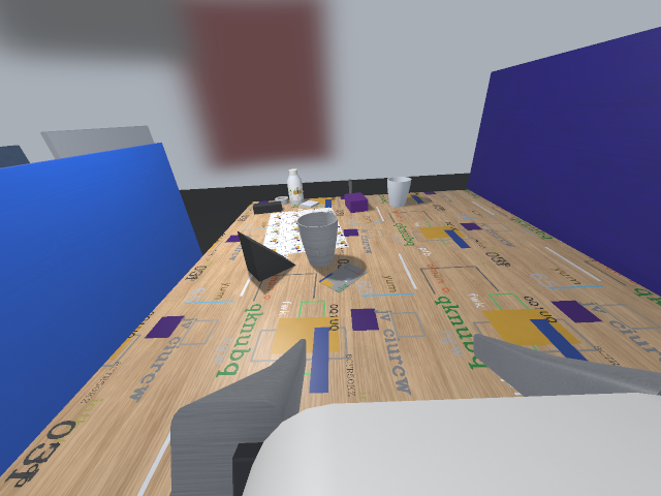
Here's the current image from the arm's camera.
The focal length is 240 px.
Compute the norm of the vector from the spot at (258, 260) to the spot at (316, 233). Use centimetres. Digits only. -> 12.2
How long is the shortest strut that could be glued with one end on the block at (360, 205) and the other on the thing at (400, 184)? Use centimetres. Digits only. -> 7.9
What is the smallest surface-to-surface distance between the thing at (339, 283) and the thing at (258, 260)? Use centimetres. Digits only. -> 8.1
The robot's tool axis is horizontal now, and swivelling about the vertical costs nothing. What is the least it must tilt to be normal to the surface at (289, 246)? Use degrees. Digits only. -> 90
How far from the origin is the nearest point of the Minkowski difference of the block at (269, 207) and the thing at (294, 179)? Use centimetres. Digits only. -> 4.6
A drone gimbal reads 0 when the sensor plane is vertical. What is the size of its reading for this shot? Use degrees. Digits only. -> 29
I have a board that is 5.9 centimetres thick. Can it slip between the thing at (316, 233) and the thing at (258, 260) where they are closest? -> No.
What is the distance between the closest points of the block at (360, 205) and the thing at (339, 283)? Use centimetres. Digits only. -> 30.0
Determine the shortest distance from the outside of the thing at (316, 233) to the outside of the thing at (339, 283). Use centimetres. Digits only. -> 2.4
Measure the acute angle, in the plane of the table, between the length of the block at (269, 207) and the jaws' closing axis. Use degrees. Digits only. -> 8
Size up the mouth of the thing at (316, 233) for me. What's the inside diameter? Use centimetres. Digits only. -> 8.0
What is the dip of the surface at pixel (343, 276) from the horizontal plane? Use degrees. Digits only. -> 0
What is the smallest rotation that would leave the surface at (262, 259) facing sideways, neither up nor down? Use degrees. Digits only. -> 0
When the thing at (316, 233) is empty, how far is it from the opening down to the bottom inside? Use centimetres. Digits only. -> 9.4
